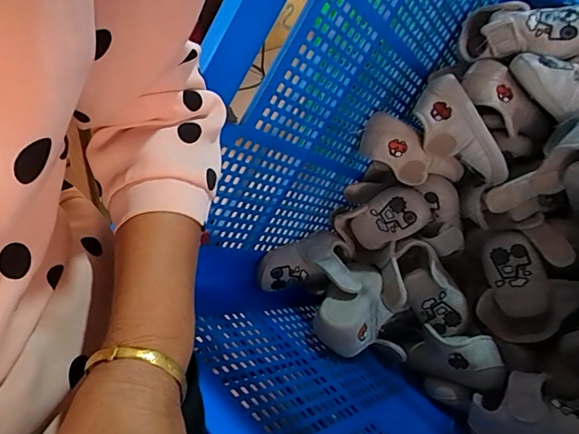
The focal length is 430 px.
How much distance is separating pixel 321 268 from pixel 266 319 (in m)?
0.101

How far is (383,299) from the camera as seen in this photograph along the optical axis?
0.620 m

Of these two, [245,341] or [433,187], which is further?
[433,187]

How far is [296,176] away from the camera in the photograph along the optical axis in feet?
1.850

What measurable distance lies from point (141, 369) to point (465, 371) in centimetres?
48.5

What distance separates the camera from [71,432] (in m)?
0.179

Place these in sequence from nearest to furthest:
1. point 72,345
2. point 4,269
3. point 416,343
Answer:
point 4,269, point 72,345, point 416,343

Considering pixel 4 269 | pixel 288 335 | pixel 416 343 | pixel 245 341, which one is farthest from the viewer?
pixel 416 343

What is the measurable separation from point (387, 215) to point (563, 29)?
302mm

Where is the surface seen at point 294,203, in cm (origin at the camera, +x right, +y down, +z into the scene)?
(0.5, -1.8, 60.0)

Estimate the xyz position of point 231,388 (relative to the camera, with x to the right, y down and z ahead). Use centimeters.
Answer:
(-5.4, 15.7, 39.8)

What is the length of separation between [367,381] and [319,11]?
43.2cm

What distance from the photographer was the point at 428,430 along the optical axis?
20.68 inches

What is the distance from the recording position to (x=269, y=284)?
61.9 cm

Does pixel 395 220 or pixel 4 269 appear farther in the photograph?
pixel 395 220

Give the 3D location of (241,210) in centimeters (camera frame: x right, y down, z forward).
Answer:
(-6.0, -0.8, 53.0)

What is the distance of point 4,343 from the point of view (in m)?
0.201

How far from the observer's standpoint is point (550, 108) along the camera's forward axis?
0.556 m

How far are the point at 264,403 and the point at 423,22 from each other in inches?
19.31

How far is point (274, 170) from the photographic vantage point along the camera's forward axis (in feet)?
1.720

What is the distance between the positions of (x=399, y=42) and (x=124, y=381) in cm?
51.6

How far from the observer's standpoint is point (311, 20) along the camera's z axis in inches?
16.77

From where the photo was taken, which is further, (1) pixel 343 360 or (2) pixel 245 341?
(1) pixel 343 360
